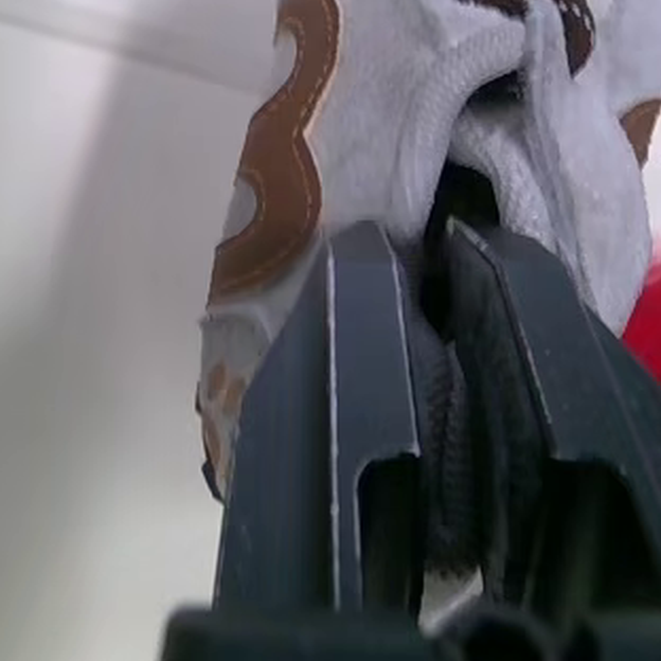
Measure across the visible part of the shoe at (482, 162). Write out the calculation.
Actual size ≈ 5.6 cm
Edge pixels: (254, 117), (642, 195)
Size in the image = √((642 − 254)² + (195 − 117)²) = 396 px
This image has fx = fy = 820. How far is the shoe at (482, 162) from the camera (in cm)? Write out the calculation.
Depth = focal length × actual size / size in the image = 820 × 5.6 / 396 = 11.6 cm
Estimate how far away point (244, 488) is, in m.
0.061
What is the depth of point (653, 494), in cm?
6.0
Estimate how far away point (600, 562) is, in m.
0.062
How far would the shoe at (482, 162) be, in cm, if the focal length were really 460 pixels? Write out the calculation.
Depth = focal length × actual size / size in the image = 460 × 5.6 / 396 = 6.5 cm
